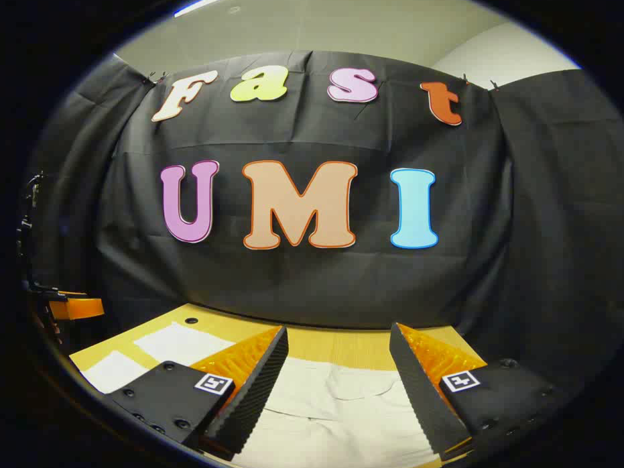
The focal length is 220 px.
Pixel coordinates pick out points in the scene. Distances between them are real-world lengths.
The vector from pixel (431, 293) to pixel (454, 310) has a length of 154 mm.
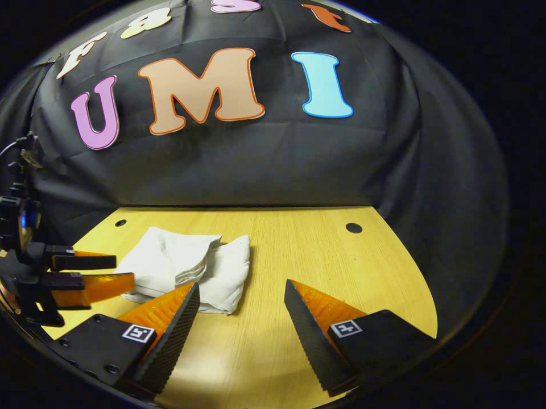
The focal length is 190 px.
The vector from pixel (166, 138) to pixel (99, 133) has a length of 310 mm.
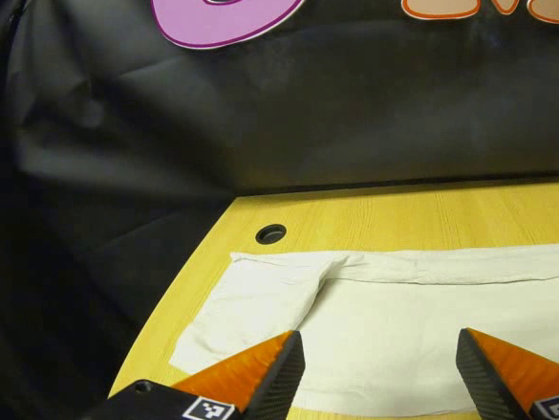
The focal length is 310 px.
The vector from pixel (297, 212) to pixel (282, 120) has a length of 183 mm.
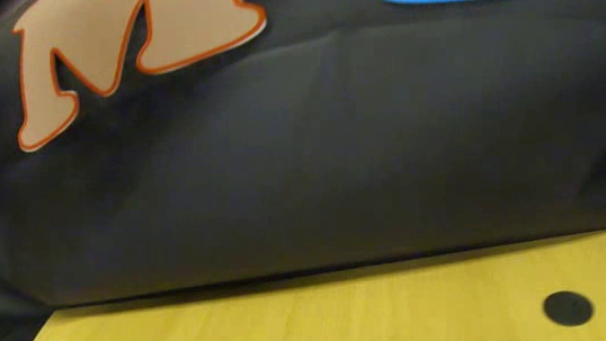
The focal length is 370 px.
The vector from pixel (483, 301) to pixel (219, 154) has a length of 306 mm.
